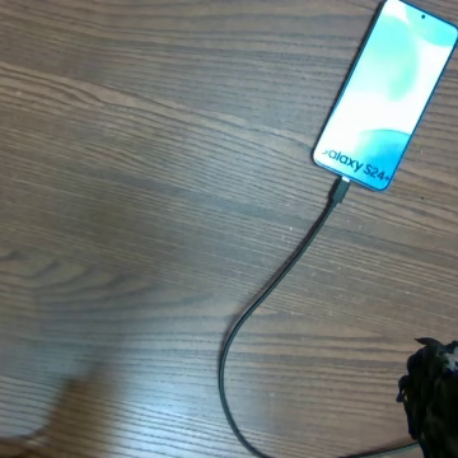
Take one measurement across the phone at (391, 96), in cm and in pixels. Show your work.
Physical size ≈ 7.3 cm
Endpoints: (348, 77), (422, 111)
Apparent size = sqrt((422 - 348)^2 + (111 - 77)^2) = 81 px
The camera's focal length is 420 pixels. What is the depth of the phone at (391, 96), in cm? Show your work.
Distance from the camera = focal length * physical size / apparent size = 420 * 7.3 / 81 = 37.9 cm
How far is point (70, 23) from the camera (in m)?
0.358
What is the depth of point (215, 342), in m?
0.392
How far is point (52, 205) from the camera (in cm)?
37.4
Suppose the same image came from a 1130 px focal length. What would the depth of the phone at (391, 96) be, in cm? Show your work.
Distance from the camera = focal length * physical size / apparent size = 1130 * 7.3 / 81 = 101.8 cm
